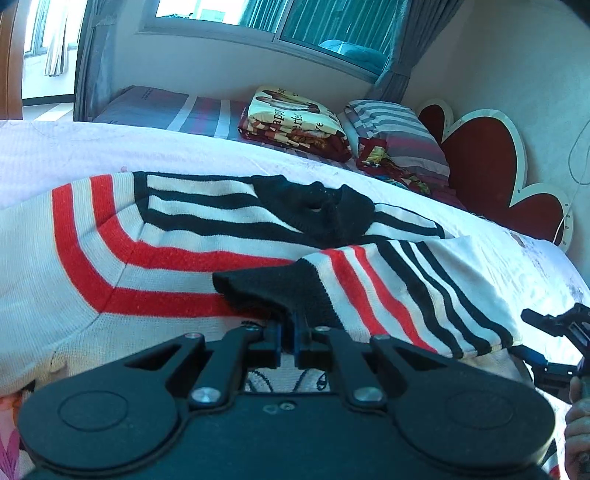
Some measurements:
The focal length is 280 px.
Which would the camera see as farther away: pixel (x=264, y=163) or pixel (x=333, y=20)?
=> Pixel (x=333, y=20)
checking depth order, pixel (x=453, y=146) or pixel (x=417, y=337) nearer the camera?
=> Pixel (x=417, y=337)
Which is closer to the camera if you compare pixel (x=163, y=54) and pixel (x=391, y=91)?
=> Pixel (x=163, y=54)
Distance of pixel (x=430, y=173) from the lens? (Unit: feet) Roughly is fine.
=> ~4 feet
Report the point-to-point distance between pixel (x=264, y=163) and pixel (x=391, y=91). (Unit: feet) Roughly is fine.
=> ~6 feet
